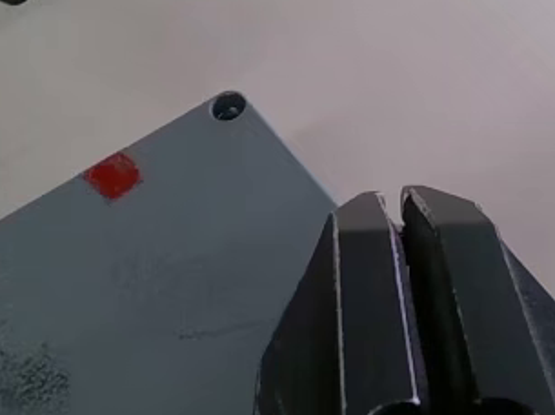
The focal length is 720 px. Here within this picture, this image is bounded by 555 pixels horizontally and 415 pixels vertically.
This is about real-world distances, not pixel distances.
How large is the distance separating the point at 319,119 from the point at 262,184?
8.4cm

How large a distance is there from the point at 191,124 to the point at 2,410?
0.07 m

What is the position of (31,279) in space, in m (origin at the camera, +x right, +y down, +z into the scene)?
(-0.046, 0.013, 0.137)

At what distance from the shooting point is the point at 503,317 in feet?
0.21

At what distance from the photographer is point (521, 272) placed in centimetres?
7.2

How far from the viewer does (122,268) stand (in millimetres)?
135

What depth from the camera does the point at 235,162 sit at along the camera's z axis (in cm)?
14.5

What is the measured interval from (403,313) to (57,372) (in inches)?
3.14

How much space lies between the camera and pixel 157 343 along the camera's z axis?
12.6 centimetres

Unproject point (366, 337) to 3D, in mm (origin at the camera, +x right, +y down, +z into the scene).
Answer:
(8, 12, 65)

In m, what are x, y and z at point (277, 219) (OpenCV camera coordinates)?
(0.000, 0.002, 0.135)

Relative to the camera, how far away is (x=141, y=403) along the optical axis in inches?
4.74

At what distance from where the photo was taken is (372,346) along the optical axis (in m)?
0.06

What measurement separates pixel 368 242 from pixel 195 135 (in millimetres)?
80

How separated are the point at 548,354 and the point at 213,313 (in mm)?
73

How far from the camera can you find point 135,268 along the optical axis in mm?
135

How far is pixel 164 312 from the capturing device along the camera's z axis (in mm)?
129
